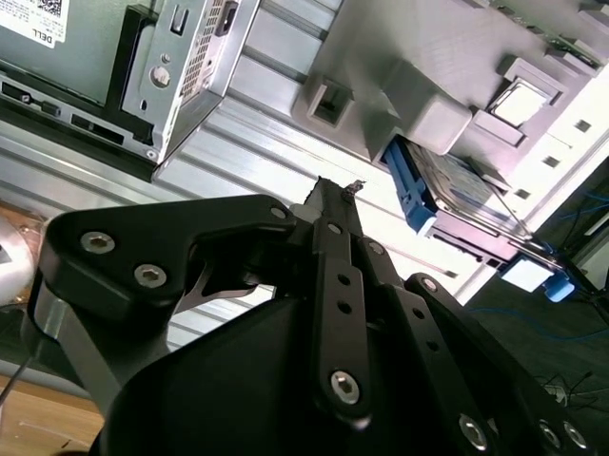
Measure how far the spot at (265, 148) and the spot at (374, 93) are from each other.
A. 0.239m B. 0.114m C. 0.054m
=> B
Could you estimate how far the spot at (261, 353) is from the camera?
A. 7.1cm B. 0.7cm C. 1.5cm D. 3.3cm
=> A
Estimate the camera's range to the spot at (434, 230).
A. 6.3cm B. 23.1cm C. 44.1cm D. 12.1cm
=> B
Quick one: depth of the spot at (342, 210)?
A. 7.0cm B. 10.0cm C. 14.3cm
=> C
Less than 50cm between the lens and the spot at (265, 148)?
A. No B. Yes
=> B
